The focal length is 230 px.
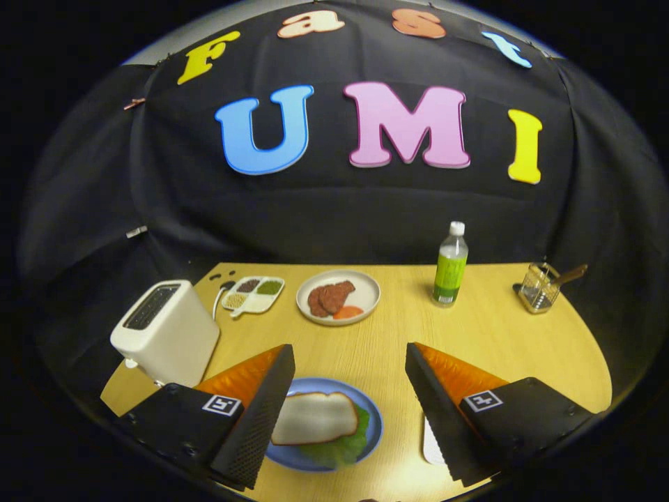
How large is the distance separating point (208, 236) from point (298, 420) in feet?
2.637

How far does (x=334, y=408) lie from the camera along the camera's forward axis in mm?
263

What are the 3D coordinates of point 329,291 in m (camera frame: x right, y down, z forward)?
(-0.012, 0.109, 0.537)

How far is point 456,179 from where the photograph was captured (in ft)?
1.907

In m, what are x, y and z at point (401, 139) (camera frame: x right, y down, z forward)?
(0.181, -0.361, 0.552)

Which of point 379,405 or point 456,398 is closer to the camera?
point 456,398

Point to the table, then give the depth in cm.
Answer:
(513, 334), 34.0 cm

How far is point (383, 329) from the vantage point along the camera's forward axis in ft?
1.443

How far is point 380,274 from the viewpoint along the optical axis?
2.098 ft

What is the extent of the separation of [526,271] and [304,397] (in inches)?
28.41

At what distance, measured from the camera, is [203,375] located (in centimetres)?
33.8

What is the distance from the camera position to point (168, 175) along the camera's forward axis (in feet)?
2.264

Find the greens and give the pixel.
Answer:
(343,450)

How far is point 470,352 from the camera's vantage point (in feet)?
1.100

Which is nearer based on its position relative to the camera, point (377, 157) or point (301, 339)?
point (301, 339)

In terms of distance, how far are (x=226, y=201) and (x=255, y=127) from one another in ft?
1.002

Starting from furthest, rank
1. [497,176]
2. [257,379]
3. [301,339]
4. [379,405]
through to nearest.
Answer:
[497,176] > [301,339] > [379,405] > [257,379]

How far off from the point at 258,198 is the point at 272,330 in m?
0.469

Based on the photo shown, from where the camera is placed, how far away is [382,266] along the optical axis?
0.676 meters
